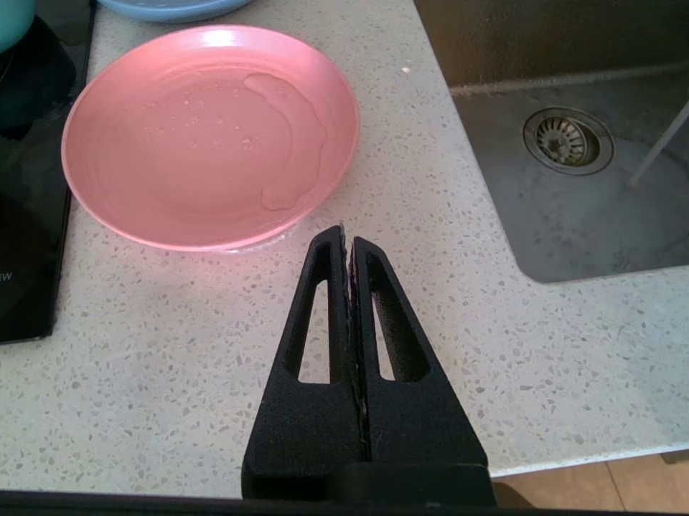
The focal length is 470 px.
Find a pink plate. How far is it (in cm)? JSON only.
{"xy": [212, 131], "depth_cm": 35.0}
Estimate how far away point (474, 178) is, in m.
0.329
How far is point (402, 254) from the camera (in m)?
0.308
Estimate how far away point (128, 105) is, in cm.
34.8
